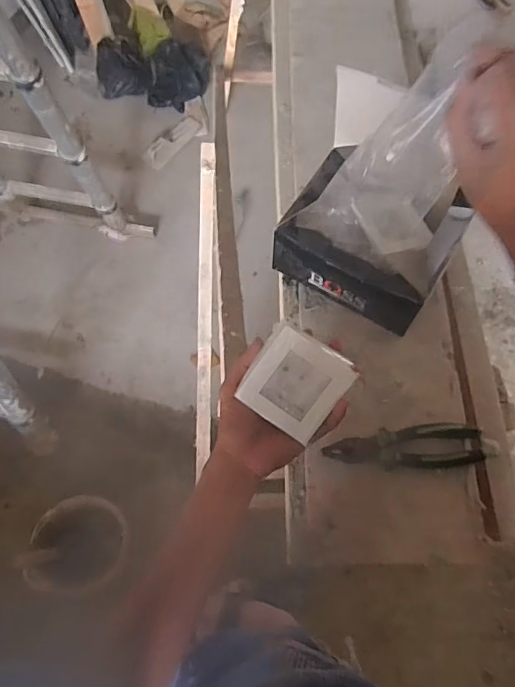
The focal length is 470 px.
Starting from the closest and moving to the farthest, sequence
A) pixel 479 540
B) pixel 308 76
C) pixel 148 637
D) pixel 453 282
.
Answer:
pixel 148 637
pixel 479 540
pixel 453 282
pixel 308 76

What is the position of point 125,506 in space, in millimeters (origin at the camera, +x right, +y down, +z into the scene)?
(-439, 541, 1565)

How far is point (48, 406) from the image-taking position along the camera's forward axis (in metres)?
1.615

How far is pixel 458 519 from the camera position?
542mm

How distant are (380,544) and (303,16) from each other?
908 mm

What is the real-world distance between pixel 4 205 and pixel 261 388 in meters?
1.745

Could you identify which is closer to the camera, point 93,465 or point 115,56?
point 93,465

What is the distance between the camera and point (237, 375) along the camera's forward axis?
1.518 feet

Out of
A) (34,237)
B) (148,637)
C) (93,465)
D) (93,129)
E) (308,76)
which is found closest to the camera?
(148,637)

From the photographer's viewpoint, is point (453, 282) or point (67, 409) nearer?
point (453, 282)

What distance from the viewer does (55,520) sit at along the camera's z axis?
1.323 meters

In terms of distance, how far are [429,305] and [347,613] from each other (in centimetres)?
114.3

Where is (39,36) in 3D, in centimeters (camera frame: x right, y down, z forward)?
(-96.8, -136.4, 209.1)

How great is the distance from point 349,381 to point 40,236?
1.731m

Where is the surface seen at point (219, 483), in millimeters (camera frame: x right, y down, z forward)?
(-36, 134, 451)

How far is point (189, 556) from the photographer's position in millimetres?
431

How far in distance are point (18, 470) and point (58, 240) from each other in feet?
2.829

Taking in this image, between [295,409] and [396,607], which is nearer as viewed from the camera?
[295,409]

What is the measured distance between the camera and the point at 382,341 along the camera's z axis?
63.5 cm

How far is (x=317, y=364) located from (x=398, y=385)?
0.674ft

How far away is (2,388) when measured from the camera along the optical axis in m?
1.218

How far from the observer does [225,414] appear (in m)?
0.459

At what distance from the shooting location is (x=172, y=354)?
176.0 cm
